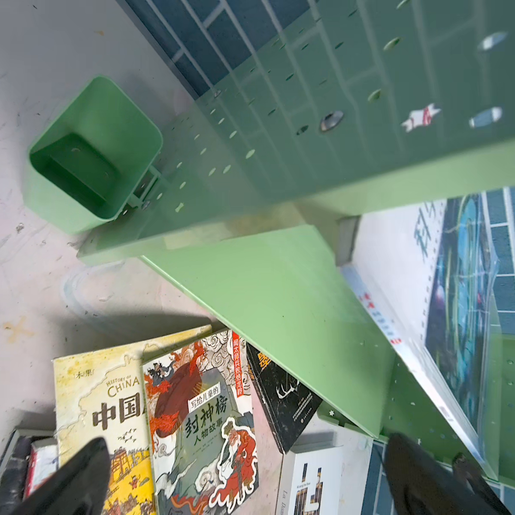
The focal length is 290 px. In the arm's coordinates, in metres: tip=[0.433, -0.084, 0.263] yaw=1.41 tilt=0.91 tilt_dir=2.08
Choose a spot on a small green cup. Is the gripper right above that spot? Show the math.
Small green cup: pixel (90, 156)
Going straight down, the gripper lands at: (61, 355)
Offset right in the picture ≈ 0.025 m
Offset up in the picture ≈ 0.175 m
Picture right, in the arm's axes = (cos(yaw), sin(yaw)) = (cos(1.41), sin(1.41)) = (0.160, 0.987)
Picture up, in the arm's axes = (-sin(yaw), cos(yaw)) = (-0.987, 0.160)
Move = offset right × picture right + offset up × picture up = 0.025 × (0.160, 0.987) + 0.175 × (-0.987, 0.160) = (-0.169, 0.053) m
Goal = tip + move = (0.433, -0.084) + (-0.169, 0.053) = (0.264, -0.031) m
Distance to move = √((-0.169)² + 0.053²) = 0.177 m
Lined up (within 0.02 m)? 0.177 ≥ 0.02, so no
